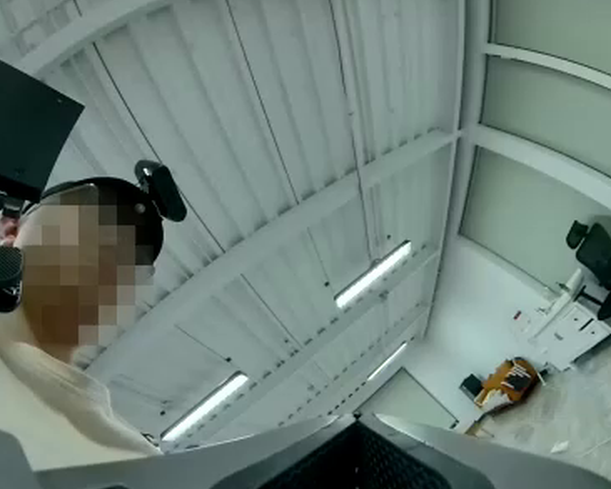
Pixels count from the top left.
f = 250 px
estimated depth of the point at column 304, row 406	4.32 m
closer to viewer the point at column 386, row 401 vs the point at column 396, row 174	the point at column 396, row 174
point-to-point distance the point at column 309, row 304–the point at column 281, row 77	2.23 m
the point at column 146, row 398 vs the point at column 281, row 77 closest	the point at column 281, row 77
the point at column 481, row 82 z-depth	2.14 m
estimated 3D distance, the point at column 304, row 406 to the point at column 146, row 398	3.15 m
the point at column 309, row 304 depth from viewpoint	2.91 m
